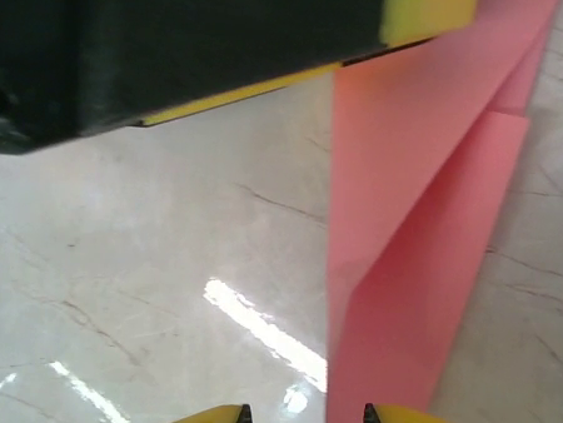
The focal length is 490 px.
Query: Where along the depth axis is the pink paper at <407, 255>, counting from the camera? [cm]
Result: 10.8 centimeters
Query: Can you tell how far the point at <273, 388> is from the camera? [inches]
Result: 4.9 inches
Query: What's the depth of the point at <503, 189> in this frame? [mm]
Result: 98 millimeters
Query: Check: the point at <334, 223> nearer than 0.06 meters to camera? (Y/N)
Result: N
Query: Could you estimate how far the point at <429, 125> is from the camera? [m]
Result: 0.105 meters
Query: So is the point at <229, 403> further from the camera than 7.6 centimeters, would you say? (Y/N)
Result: Y
